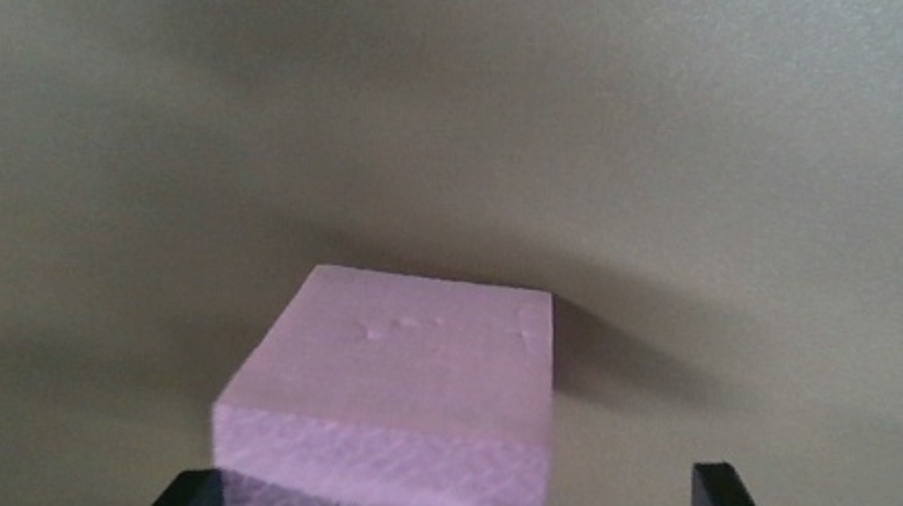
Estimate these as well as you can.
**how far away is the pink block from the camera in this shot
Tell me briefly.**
Looks like 13.4 cm.

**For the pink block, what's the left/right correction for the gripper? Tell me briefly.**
Probably 1.2 cm to the left.

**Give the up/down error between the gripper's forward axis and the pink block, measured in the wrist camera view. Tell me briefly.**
Should be 2.2 cm up.

